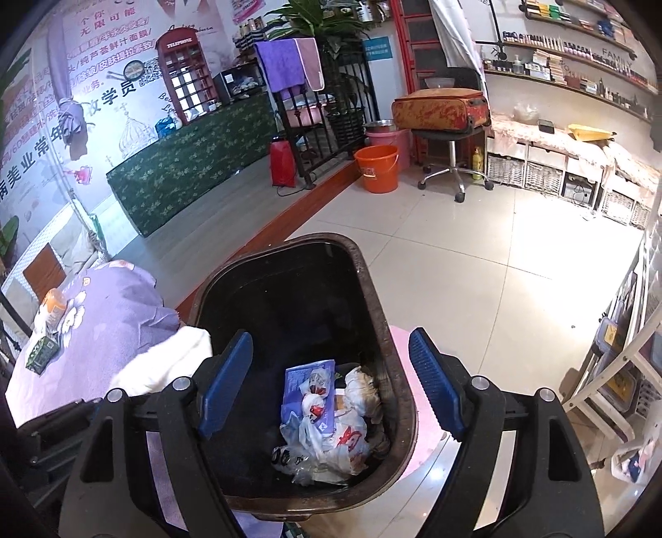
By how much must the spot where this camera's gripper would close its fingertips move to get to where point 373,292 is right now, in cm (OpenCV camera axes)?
(3.6, -1.5, 9.9)

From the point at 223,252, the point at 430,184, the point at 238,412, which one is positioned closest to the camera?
the point at 238,412

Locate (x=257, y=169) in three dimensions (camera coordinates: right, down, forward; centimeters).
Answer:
(-72.6, -95.1, 226.7)

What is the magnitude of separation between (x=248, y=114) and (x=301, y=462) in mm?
2934

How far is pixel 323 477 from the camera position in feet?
0.921

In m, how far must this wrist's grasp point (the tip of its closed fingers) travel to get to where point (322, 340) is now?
0.318

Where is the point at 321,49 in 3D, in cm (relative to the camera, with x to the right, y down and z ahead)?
(-7.6, -145.5, 123.5)

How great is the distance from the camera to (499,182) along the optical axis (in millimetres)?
1383

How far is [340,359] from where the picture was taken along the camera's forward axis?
461mm

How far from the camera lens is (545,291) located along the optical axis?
76.8 cm

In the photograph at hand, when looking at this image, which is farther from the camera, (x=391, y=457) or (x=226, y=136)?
(x=226, y=136)

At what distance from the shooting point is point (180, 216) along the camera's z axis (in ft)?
6.502

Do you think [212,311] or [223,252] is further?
[223,252]

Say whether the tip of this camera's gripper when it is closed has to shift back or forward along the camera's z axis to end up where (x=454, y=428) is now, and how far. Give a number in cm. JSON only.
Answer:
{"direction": "back", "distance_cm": 6.6}

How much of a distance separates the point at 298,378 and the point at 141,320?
0.285m

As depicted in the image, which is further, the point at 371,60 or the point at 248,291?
the point at 371,60

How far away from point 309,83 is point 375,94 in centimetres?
83.3

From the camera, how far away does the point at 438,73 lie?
1209 mm

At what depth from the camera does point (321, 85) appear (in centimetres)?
133.7

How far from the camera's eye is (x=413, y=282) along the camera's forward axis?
39.37 inches

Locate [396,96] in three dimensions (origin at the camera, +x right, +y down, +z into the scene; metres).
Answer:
(0.524, -1.418, 1.717)

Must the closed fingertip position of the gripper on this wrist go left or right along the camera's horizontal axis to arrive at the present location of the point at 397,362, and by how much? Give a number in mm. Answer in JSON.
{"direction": "right", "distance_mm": 45}

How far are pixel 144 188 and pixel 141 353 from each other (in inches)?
90.66

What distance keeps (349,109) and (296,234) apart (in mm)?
1133

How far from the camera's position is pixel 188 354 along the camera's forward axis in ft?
0.398

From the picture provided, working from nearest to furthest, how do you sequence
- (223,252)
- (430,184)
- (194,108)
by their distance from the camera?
1. (223,252)
2. (430,184)
3. (194,108)

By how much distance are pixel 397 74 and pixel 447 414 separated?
88.33 inches
